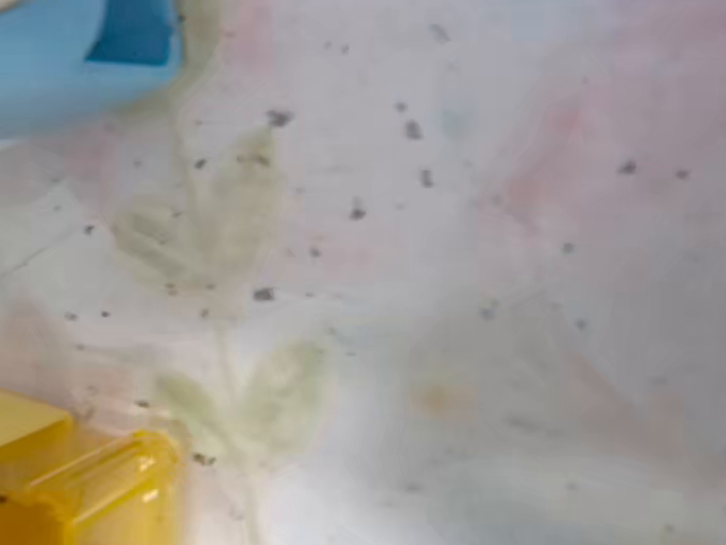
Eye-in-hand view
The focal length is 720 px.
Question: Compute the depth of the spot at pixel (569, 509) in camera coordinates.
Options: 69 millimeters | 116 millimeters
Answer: 116 millimeters

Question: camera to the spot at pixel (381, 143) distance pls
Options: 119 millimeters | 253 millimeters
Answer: 119 millimeters

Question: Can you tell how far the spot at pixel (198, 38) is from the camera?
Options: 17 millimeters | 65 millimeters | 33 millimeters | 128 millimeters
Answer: 128 millimeters

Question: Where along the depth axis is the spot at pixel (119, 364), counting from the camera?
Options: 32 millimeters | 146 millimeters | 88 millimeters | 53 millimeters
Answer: 146 millimeters

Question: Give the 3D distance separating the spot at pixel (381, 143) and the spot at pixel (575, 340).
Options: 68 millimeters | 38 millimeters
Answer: 38 millimeters

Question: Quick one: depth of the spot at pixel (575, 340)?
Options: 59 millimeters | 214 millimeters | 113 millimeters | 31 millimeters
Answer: 113 millimeters

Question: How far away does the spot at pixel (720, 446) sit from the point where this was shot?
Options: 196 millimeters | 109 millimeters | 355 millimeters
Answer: 109 millimeters

